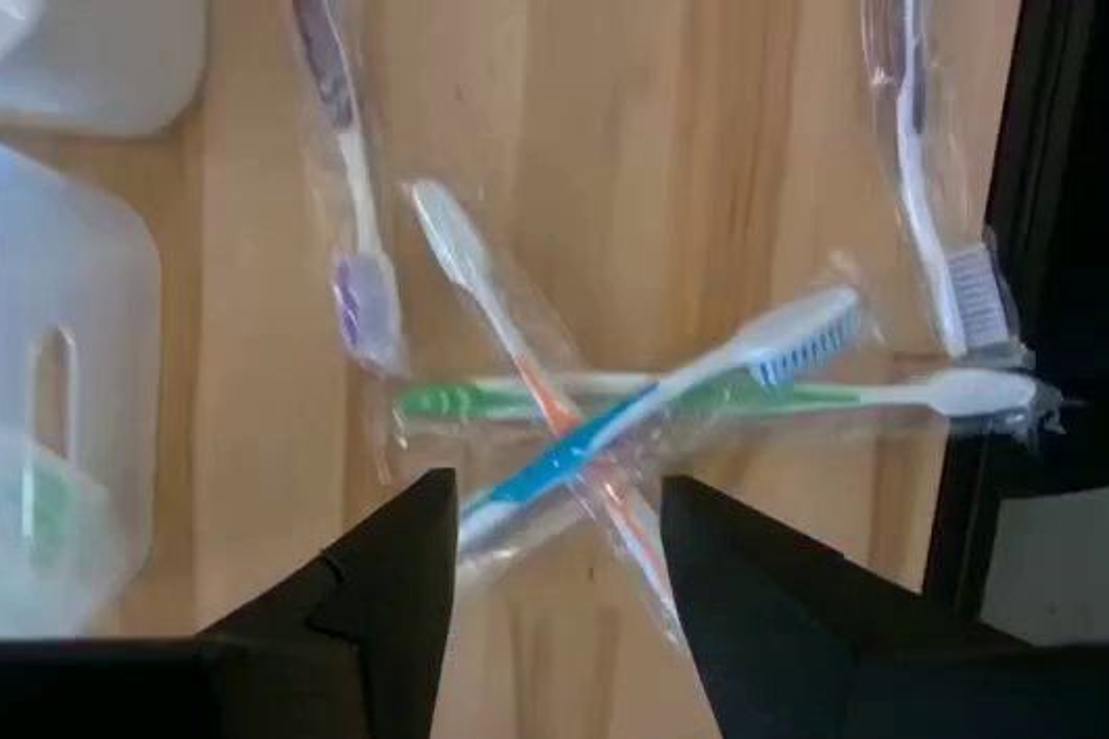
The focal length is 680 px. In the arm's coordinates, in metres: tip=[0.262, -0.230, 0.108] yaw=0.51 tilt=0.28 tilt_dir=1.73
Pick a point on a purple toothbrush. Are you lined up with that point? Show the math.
Purple toothbrush: pixel (370, 305)
Where the gripper would land: (503, 420)
Offset right in the picture ~ -0.038 m
Offset up in the picture ~ 0.035 m
Picture right, in the arm's axes = (cos(yaw), sin(yaw)) = (cos(0.51), sin(0.51)) = (0.873, 0.488)
Picture up, in the arm's axes = (-sin(yaw), cos(yaw)) = (-0.488, 0.873)
Move = offset right * picture right + offset up * picture up = -0.038 * (0.873, 0.488) + 0.035 * (-0.488, 0.873) = (-0.050, 0.012) m
Target = tip + move = (0.262, -0.230) + (-0.050, 0.012) = (0.212, -0.218) m
Distance to move = sqrt((-0.050)**2 + 0.012**2) = 0.051 m
Lined up (within 0.02 m)? 0.051 >= 0.02, so no
